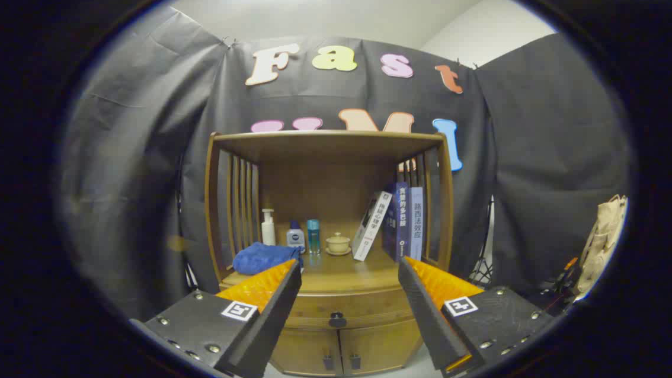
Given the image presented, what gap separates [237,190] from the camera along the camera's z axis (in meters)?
0.503

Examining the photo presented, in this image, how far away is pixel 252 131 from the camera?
29.64 inches

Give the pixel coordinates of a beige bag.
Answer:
(603, 233)

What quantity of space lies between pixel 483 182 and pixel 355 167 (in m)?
0.764

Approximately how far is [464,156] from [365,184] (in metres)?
0.601

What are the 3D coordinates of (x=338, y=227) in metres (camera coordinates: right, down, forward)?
(0.006, 0.164, 0.714)

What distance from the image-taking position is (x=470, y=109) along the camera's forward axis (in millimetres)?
881

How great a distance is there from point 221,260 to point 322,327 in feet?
0.954

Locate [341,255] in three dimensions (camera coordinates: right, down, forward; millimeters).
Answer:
(14, 255, 612)

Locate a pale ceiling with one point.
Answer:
(334, 7)

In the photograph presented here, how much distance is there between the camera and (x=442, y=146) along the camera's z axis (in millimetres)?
411

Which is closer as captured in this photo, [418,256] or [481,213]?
[418,256]

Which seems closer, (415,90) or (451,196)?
(451,196)

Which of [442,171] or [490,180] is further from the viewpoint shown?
[490,180]

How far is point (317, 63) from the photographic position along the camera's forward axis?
813 mm

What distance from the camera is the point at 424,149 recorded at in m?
0.489

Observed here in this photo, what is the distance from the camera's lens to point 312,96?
0.793m

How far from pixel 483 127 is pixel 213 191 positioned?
1.302m

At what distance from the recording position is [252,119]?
2.482 feet
